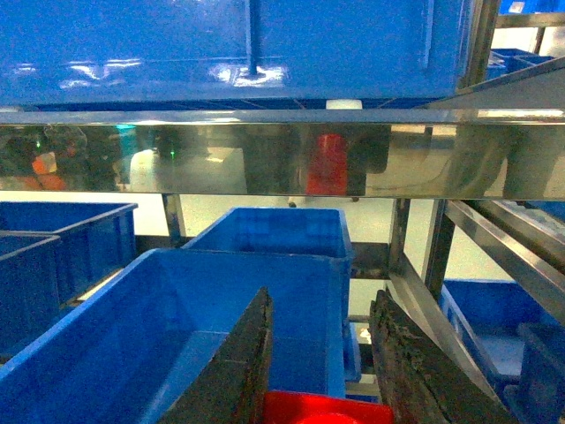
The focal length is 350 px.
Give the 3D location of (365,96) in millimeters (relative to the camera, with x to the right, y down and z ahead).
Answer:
(47, -74, 211)

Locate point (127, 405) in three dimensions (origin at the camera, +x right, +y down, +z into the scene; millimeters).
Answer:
(-222, 258, 491)

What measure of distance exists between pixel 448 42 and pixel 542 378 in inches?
25.83

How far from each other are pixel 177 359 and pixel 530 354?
2.062 feet

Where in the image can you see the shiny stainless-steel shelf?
[266, 159]

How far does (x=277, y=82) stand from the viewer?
216mm

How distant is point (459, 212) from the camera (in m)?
0.80

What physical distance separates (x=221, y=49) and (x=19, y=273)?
0.65m

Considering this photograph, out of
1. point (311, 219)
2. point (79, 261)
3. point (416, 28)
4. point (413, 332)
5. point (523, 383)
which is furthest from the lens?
point (311, 219)

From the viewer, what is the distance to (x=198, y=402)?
61mm

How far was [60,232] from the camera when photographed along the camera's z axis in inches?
29.93

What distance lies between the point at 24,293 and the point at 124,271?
0.932 feet

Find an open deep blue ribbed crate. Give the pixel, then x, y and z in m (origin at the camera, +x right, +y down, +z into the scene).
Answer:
(133, 336), at (-0.235, 0.177, 0.542)

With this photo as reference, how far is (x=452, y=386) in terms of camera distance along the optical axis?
0.218 ft

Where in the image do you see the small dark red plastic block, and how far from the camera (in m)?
[322,409], 0.070 m

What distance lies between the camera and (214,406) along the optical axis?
61 mm

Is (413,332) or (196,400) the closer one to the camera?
(196,400)

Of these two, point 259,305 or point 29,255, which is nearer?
point 259,305

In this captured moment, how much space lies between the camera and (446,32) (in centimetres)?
20.2

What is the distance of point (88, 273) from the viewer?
2.929ft
